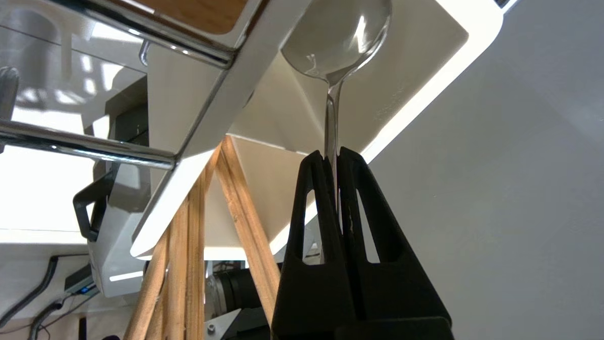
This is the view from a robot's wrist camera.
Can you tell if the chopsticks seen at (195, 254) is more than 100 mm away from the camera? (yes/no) yes
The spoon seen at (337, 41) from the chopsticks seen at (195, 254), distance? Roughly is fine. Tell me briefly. Around 106 mm.
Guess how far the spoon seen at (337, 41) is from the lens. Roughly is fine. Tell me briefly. Roughly 124 mm.
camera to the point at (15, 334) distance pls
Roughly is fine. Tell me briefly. Estimated at 1221 mm.
